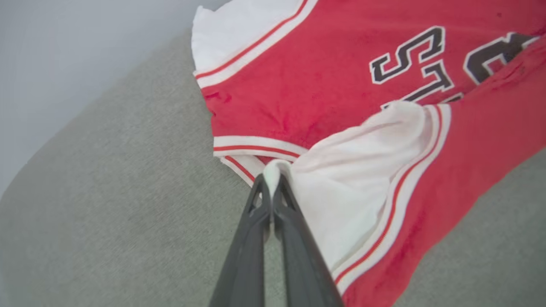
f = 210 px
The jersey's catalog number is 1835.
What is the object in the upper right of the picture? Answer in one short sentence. It is a red sports jersey with white trim.
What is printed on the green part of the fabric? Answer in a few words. The fabric is red, with black lettering.
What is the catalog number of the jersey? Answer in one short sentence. The jersey's catalog number is 1835.
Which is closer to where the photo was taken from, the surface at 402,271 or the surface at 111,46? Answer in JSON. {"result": "surface at 402,271"}
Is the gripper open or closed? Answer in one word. Closed
